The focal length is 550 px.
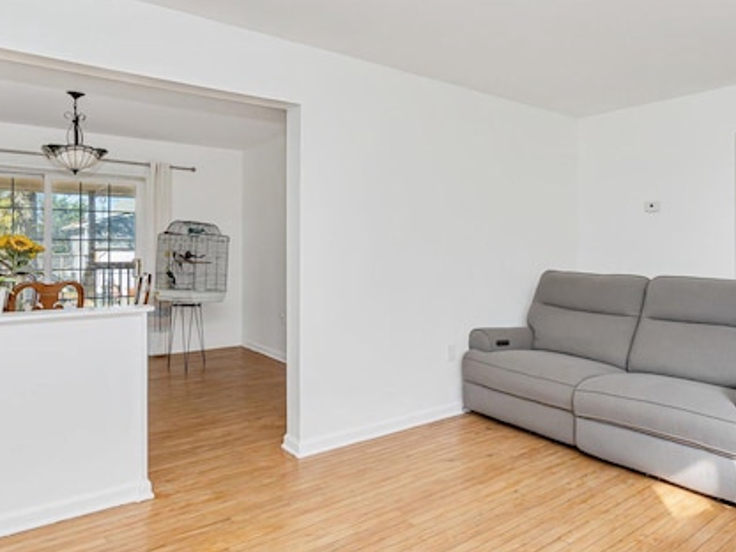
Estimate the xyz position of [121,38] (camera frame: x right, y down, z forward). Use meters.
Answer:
(-1.19, -1.16, 2.69)

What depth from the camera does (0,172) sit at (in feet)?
18.2

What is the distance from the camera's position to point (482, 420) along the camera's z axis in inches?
156

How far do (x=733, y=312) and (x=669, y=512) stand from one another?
1.40 metres

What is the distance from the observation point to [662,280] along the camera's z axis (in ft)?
12.1

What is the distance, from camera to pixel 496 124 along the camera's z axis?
426 cm

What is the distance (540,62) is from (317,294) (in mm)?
2077

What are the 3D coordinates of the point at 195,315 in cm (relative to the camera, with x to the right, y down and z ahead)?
(-202, 46, 663)

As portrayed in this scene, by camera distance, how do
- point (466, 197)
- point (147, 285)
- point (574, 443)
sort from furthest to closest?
point (147, 285), point (466, 197), point (574, 443)

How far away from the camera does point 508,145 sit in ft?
14.2

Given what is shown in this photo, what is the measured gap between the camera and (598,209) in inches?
188

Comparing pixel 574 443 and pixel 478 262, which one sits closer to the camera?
pixel 574 443

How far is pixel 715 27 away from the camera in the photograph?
2813 millimetres

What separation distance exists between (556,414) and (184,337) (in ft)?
15.1

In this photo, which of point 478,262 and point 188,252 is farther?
point 188,252

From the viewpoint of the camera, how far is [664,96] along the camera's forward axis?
4136mm

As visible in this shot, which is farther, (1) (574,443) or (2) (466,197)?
(2) (466,197)

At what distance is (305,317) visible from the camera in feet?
11.1

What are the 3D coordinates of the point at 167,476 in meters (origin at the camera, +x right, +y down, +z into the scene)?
(-1.09, 1.09, 3.11)

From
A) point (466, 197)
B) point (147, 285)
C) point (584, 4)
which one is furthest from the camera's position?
point (147, 285)

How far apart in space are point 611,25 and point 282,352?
455 centimetres

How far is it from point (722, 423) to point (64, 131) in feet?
19.8

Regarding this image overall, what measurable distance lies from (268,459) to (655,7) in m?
3.26
